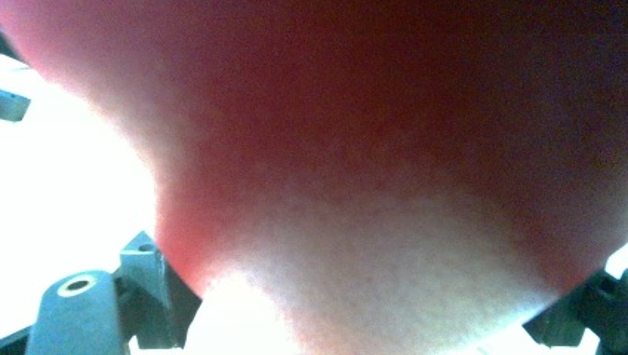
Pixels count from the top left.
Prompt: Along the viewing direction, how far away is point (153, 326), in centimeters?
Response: 8 centimeters

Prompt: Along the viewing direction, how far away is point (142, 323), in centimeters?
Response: 8 centimeters

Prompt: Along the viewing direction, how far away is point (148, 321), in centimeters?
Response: 8 centimeters

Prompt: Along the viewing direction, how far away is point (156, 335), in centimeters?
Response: 8 centimeters

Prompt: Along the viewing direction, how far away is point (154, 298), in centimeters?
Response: 7 centimeters

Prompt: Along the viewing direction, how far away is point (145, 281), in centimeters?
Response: 7 centimeters

